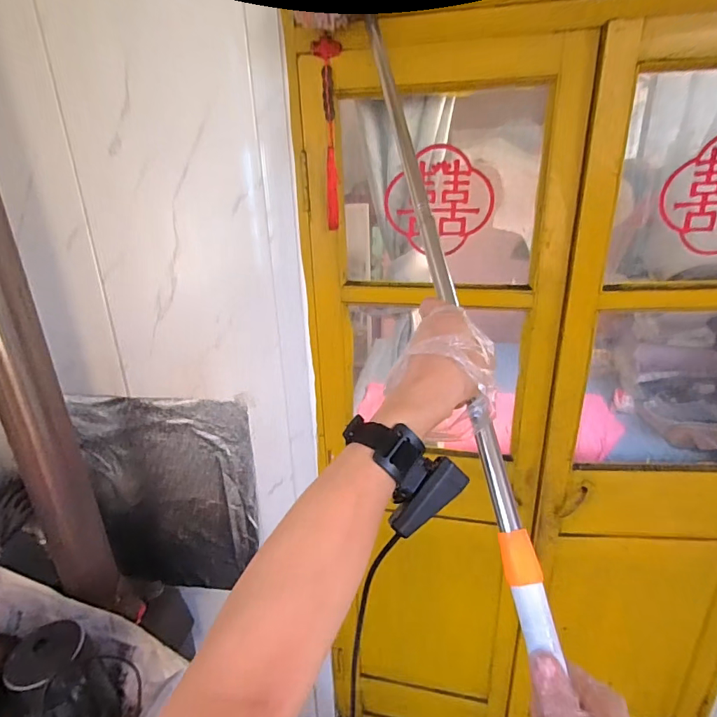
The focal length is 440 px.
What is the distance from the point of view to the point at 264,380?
3.367 ft

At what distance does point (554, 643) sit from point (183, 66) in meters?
1.015

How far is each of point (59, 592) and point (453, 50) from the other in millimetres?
1466

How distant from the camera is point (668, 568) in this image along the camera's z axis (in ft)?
3.698

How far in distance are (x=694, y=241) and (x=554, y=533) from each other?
666 millimetres

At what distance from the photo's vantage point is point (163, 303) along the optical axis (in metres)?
1.004

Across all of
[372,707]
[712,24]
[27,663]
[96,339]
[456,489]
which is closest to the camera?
[456,489]

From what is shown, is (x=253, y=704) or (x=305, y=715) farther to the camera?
(x=305, y=715)

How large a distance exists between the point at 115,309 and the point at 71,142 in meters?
0.353

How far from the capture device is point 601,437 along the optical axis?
248.3 centimetres

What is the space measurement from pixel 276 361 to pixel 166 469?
1.559 ft

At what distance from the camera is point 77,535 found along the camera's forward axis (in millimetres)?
1048

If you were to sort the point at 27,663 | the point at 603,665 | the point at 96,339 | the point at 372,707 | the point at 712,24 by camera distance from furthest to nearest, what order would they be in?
the point at 372,707
the point at 603,665
the point at 96,339
the point at 27,663
the point at 712,24

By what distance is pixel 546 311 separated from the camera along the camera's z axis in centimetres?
84.6

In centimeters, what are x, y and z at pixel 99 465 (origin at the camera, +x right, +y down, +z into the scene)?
(-70.2, 29.0, 120.5)

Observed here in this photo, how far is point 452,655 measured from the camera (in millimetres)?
1394

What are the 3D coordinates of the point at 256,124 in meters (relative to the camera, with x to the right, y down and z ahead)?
(-0.191, -0.439, 0.833)

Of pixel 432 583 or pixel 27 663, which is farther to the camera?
pixel 432 583

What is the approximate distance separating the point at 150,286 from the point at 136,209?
0.163 metres

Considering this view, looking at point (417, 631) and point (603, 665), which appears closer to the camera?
point (603, 665)

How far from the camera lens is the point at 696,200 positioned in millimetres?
744

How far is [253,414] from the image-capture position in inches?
42.09

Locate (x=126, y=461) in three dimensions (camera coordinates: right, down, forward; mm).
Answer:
(-629, 278, 1203)
